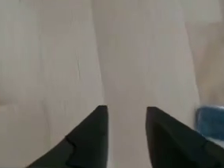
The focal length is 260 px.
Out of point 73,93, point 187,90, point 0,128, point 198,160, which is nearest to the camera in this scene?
point 198,160

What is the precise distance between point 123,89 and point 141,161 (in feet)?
0.20

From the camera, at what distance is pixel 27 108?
0.19m

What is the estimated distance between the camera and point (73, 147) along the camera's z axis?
69mm

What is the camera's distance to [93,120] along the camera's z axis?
0.09m

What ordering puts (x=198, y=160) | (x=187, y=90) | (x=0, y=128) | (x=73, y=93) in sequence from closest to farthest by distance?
(x=198, y=160), (x=0, y=128), (x=73, y=93), (x=187, y=90)

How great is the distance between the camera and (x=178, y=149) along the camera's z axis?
2.87 inches

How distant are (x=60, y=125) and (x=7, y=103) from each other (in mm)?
43

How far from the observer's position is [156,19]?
9.45 inches

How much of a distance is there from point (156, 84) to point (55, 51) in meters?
0.09

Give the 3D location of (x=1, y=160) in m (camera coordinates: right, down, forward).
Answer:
(-0.079, 0.055, 0.184)

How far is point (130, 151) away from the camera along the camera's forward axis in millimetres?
216

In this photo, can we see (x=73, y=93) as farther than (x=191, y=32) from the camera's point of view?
No

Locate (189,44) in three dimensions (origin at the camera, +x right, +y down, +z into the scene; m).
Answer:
(0.075, -0.038, 0.248)

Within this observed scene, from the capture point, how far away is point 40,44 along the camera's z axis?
20.2 cm

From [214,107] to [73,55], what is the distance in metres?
0.14

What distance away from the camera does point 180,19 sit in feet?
0.82

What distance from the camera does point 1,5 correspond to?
19.6 cm

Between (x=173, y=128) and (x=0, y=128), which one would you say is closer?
(x=173, y=128)

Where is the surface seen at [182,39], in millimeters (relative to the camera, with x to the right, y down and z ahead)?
(67, -42, 246)

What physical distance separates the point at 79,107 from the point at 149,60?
0.08m

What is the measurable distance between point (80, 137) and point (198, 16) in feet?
0.73

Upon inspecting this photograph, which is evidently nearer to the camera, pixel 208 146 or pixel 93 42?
pixel 208 146
